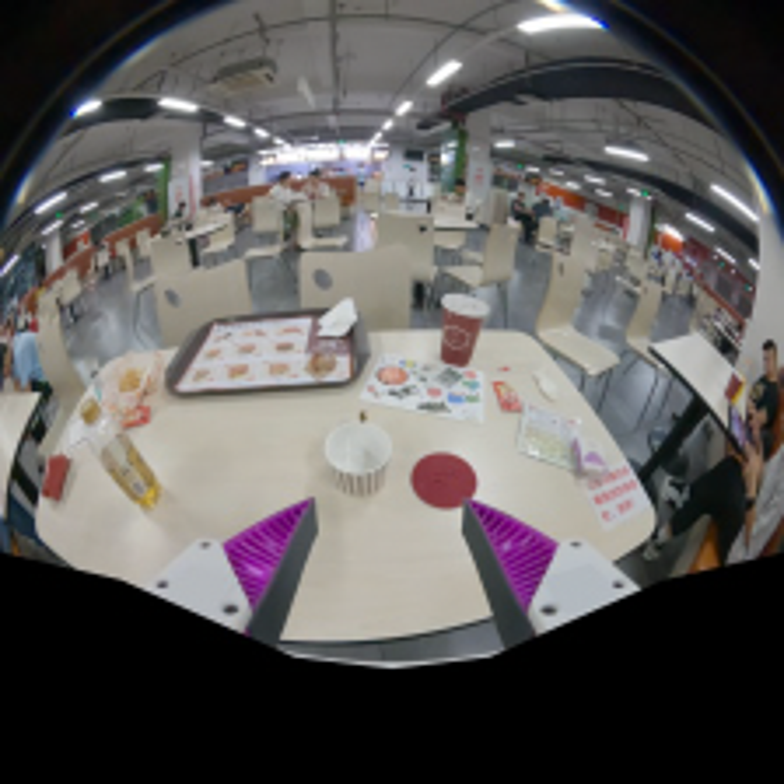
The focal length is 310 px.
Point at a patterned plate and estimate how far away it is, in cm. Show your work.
Pixel: (428, 386)
Edges: (368, 379), (482, 397)
Span in the image = sqrt((482 - 368)^2 + (397 - 379)^2) = 115 px
Physical span: about 21.0 cm
Depth = focal length * physical span / span in the image = 310 * 21.0 / 115 = 56.6 cm
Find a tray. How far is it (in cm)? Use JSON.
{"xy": [260, 355], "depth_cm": 58.3}
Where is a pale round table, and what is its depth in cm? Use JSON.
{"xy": [211, 474], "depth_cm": 37.0}
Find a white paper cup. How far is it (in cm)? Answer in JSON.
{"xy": [355, 453], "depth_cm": 40.8}
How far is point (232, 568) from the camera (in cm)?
7.6
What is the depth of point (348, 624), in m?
0.241
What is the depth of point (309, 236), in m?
2.644
